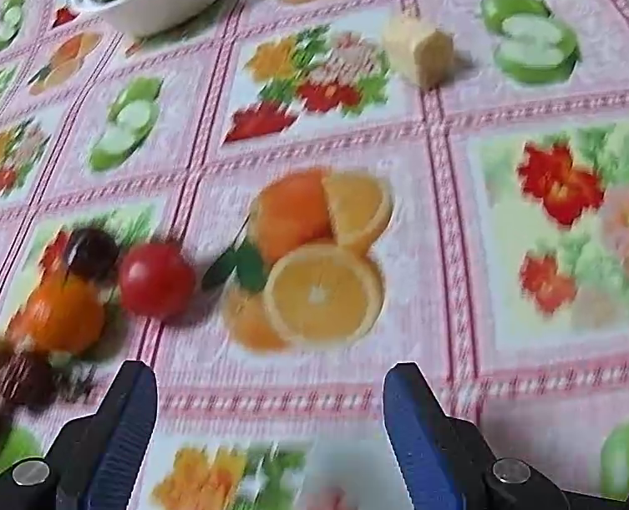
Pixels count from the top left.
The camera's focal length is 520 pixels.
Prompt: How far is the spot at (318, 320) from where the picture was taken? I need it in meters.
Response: 0.188m.

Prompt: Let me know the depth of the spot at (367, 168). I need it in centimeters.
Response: 22.4cm.

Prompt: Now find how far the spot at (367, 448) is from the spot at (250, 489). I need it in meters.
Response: 0.041m.

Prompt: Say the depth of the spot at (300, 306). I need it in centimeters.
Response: 19.4cm.

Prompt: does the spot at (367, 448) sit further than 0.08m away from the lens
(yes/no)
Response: Yes.

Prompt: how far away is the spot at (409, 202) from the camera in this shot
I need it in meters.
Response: 0.206m.

